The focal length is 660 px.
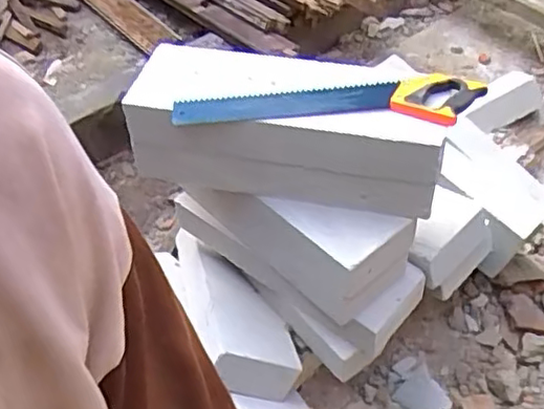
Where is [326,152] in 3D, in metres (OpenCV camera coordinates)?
(0.106, -0.101, 1.291)

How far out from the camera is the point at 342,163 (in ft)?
4.254

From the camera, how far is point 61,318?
247 mm

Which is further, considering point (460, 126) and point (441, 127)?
point (460, 126)

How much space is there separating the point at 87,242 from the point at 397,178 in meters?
1.069

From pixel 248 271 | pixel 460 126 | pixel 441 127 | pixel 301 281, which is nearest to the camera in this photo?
pixel 441 127

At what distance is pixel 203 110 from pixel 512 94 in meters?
1.506

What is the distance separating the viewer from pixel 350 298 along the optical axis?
134.2 centimetres

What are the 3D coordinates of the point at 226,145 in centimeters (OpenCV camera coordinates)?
(-8.9, -11.7, 131.6)

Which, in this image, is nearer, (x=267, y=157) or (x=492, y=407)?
(x=267, y=157)

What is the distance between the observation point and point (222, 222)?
1.600 m

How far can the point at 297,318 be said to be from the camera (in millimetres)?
1603

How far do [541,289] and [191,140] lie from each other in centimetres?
126.9

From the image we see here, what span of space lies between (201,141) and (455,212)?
0.669 meters

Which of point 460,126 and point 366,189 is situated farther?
point 460,126

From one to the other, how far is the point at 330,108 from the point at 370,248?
0.284 meters

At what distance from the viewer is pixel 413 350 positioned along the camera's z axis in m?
1.826

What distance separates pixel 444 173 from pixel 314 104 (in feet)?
2.018

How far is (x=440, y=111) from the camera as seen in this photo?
1225 mm

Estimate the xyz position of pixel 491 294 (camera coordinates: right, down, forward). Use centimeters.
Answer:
(66.6, 27.2, 199.7)

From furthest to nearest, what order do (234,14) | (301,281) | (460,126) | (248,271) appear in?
(234,14)
(460,126)
(248,271)
(301,281)

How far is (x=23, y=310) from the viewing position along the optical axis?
0.769ft

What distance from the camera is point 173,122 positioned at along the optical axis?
1283 mm
